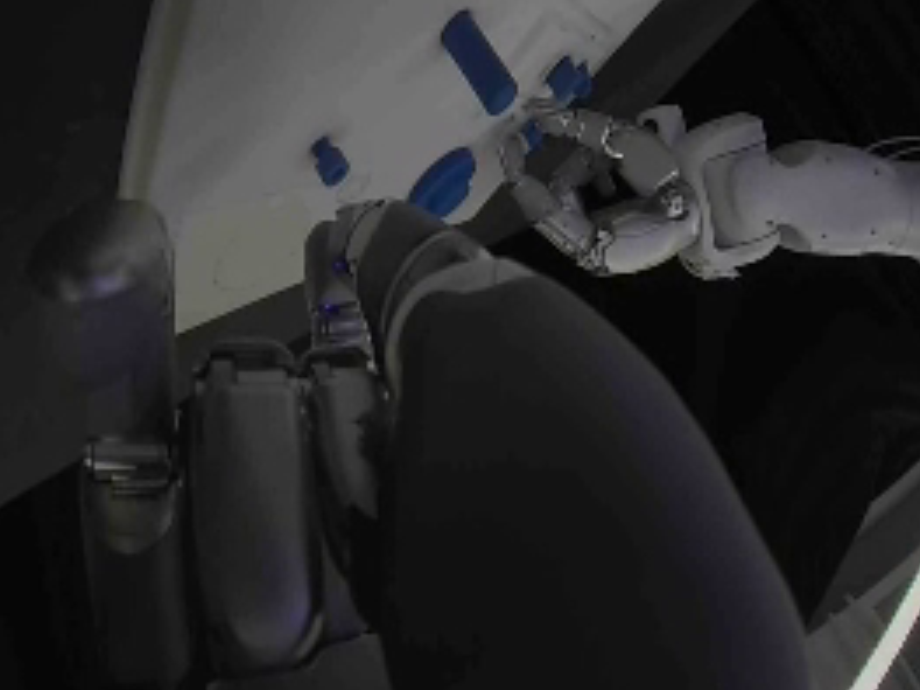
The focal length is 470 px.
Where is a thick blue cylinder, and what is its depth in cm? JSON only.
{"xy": [460, 33], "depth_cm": 17.9}
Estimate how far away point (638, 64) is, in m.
0.46
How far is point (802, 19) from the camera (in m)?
0.95
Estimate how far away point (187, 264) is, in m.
0.20
